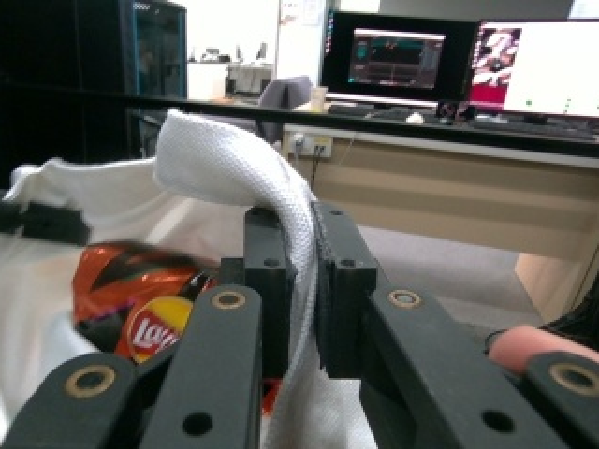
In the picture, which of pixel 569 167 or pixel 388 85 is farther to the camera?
pixel 388 85

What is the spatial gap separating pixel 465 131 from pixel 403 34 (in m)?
0.789

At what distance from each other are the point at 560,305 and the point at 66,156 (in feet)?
6.666

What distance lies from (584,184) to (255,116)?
1204 mm

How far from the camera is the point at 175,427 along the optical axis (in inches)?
1.85

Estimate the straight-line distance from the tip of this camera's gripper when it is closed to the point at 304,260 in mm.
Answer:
18

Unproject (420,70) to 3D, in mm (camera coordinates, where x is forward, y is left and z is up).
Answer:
(1808, -521, 673)

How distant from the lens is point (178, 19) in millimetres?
2012

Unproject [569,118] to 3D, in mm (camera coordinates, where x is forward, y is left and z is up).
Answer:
(1750, -1109, 437)

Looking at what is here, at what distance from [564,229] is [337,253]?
1.805 metres

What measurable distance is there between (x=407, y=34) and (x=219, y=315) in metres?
1.937

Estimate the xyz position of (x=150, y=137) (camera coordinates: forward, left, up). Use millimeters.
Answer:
(1815, 684, 399)

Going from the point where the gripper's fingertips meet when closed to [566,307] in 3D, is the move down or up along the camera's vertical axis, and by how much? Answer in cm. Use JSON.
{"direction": "down", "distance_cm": 32.3}

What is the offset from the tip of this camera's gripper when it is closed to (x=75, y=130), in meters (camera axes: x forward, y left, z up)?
(1.299, 0.812, 0.349)

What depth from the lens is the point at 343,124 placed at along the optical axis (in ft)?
3.973

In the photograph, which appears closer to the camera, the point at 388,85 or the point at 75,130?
the point at 75,130

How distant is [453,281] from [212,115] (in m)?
1.478

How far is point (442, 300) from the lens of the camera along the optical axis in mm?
1928

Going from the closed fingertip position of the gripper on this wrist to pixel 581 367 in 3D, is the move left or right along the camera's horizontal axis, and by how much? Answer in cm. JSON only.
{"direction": "right", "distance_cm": 3.9}

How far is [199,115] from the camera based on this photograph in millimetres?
1270

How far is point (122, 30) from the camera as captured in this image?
1393 mm

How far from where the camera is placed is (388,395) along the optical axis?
71 millimetres

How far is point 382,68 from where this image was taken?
180.6cm

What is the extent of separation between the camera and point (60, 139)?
1.435 metres
